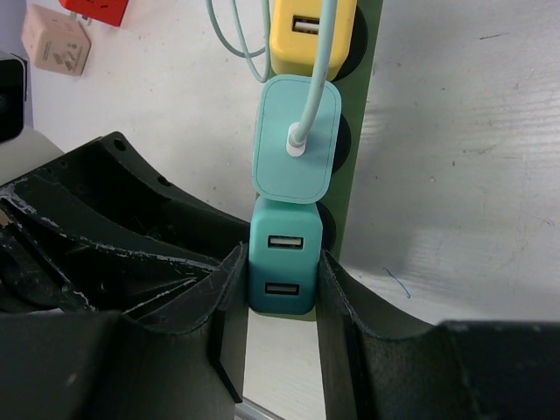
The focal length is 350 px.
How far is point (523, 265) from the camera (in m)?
0.173
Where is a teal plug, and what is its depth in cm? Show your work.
Pixel: (283, 262)
Opposite edges: (278, 314), (288, 203)
Apparent span = sqrt((288 - 278)^2 + (314 - 203)^2) = 111 px
Real span: about 4.2 cm
Depth = focal length * real span / apparent span = 350 * 4.2 / 111 = 13.2 cm
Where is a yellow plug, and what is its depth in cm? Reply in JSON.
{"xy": [311, 25], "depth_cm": 11.2}
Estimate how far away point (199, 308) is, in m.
0.084
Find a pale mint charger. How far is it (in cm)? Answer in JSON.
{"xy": [295, 139], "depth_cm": 11.2}
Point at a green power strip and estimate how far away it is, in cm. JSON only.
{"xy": [356, 131], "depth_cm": 14.9}
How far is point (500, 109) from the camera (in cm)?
17.5
